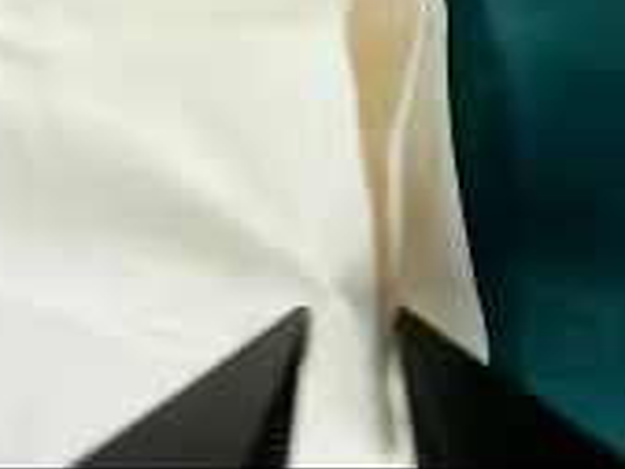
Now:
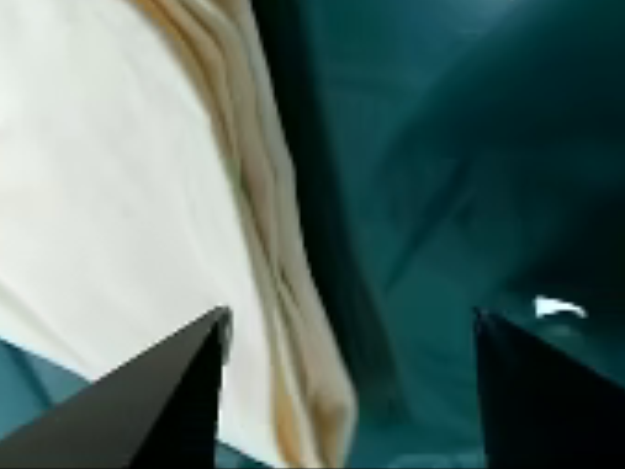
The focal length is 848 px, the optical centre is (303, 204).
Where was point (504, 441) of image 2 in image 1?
on the gripper
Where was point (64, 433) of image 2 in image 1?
on the gripper
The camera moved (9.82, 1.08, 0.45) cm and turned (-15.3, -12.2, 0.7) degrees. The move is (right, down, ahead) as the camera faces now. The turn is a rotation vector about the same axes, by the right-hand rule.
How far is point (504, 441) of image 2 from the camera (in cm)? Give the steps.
Same point in image 1: it moves with the camera, so can't triangulate
Estimated depth ≈ 14.9 cm
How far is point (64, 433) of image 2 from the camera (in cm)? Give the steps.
Same point in image 1: it moves with the camera, so can't triangulate
Estimated depth ≈ 11.2 cm
